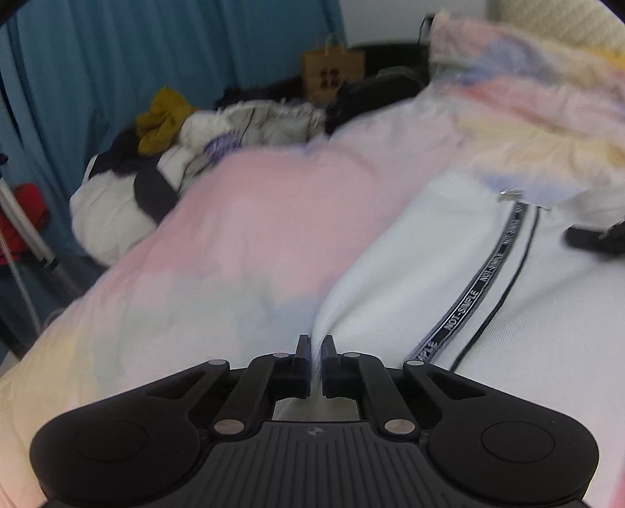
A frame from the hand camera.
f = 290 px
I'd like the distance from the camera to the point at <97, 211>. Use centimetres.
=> ~68.7cm
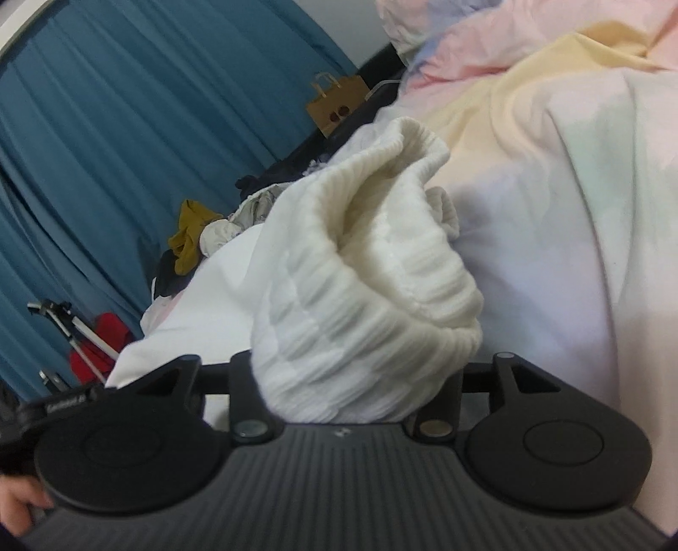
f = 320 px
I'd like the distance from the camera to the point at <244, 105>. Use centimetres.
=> ~138.4cm
